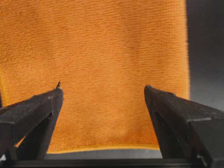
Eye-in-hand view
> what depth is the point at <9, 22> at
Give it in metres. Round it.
0.19 metres.
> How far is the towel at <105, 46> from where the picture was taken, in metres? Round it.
0.19 metres, roughly.
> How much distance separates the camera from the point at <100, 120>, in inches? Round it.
Estimated at 8 inches.
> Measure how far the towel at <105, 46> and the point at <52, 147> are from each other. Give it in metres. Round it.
roughly 0.11 metres
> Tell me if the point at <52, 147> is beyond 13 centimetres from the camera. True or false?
True
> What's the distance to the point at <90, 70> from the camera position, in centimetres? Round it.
Approximately 19 centimetres.
